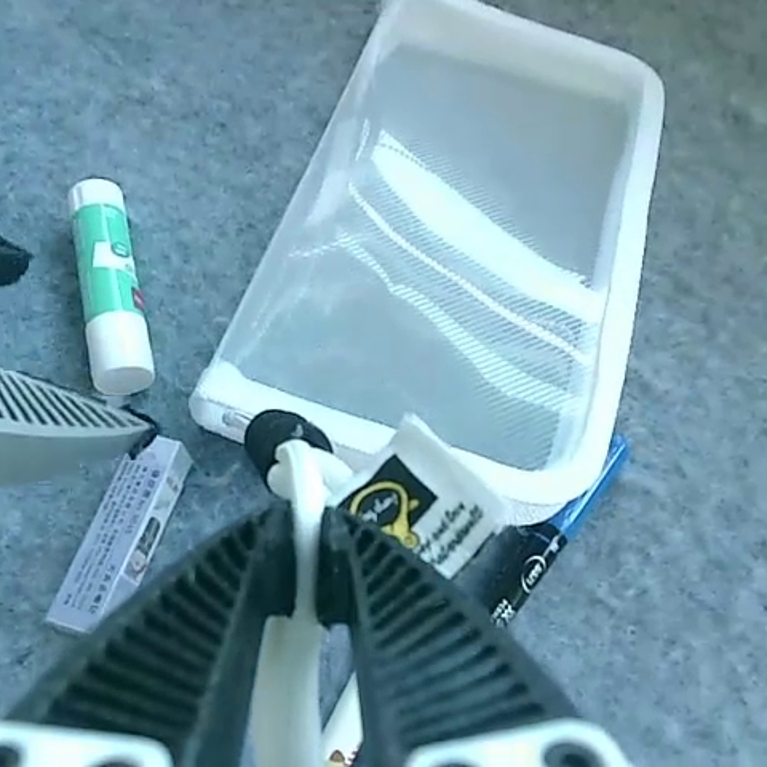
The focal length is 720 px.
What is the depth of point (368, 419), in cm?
24.4
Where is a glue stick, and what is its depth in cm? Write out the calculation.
Pixel: (109, 288)
Edges: (81, 291), (138, 283)
Span in the image = √((138 − 81)² + (291 − 283)²) = 58 px
True span ≈ 1.9 cm
Depth = focal length × true span / span in the image = 720 × 1.9 / 58 = 23.6 cm
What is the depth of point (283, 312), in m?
0.262
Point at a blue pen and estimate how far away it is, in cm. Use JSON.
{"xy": [568, 518], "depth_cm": 22.5}
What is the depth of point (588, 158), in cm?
30.0
